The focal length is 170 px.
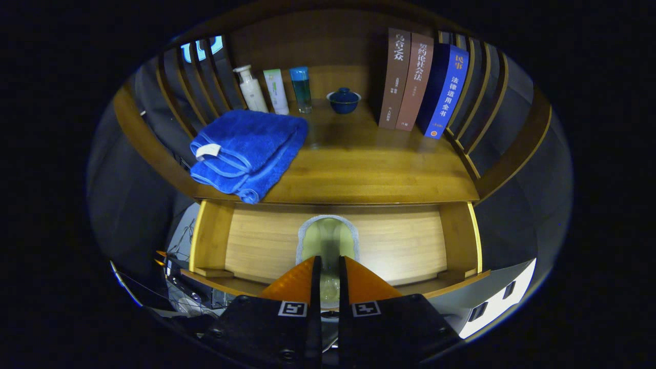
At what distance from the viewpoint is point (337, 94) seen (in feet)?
1.032

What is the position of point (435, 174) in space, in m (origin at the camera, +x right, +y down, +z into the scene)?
(0.180, -0.034, 0.252)

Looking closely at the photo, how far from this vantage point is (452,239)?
265 millimetres

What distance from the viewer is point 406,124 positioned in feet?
0.977

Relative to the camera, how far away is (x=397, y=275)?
27.0 centimetres

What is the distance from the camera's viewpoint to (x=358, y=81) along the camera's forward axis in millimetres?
339

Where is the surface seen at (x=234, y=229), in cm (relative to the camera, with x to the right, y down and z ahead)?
(-22.2, 10.0, 32.7)

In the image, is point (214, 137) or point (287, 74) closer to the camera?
point (214, 137)

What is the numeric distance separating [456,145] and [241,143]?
0.412 meters

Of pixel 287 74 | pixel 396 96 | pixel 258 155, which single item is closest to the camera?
pixel 258 155

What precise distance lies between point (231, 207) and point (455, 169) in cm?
48.8

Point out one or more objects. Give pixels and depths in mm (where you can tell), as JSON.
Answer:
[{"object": "wooden countertop", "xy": [369, 169], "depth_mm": 264}, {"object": "folded blue towel", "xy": [248, 151], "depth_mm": 214}, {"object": "lidded blue bowl", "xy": [344, 100], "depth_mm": 309}, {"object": "open drawer", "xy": [410, 243], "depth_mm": 299}, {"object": "pale green cup", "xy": [328, 241]}]

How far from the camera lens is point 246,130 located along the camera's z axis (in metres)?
0.239

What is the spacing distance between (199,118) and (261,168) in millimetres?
206

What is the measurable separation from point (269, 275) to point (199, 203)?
0.719 feet

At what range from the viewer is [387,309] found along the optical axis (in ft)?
0.179

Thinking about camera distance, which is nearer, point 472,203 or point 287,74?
point 472,203

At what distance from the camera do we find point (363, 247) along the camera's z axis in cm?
30.2
